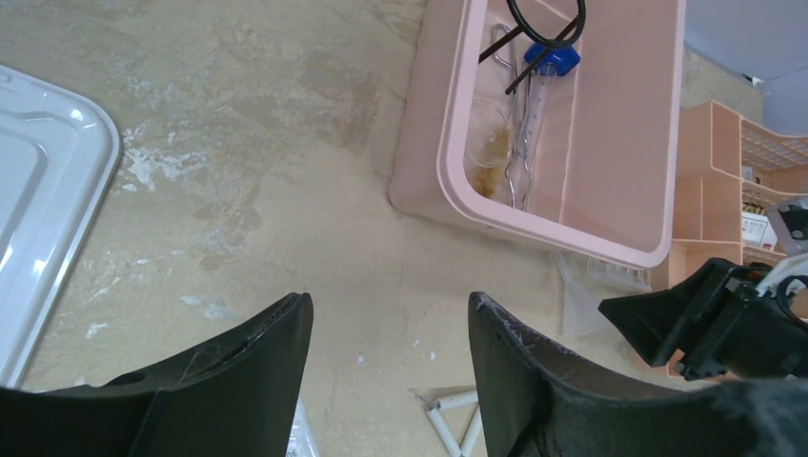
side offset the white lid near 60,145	left 8.5 inches
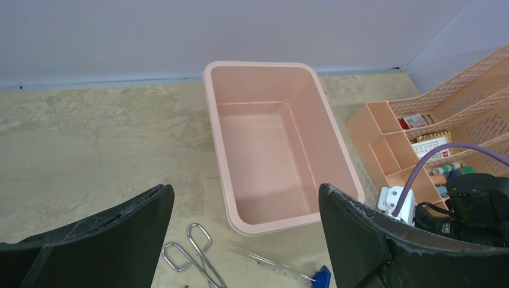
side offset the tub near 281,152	right 2.3 inches
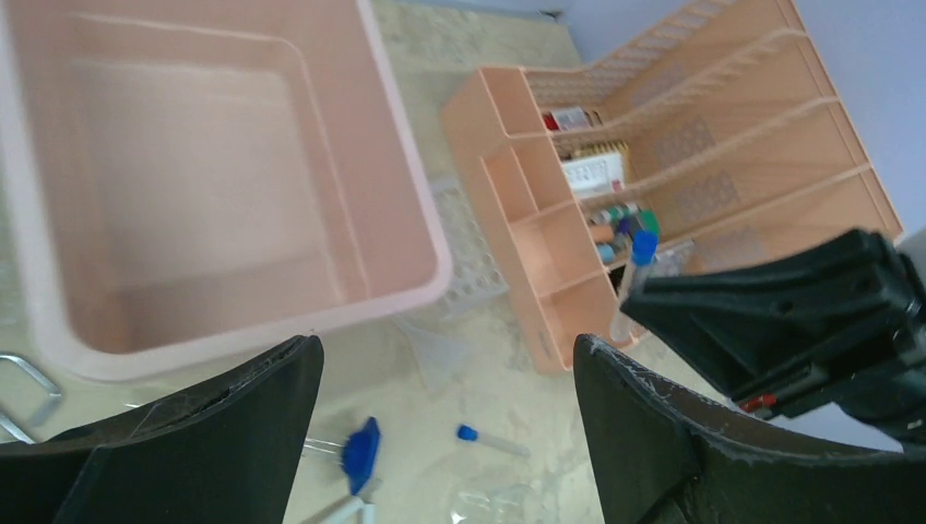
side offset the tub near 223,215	left 7.6 inches
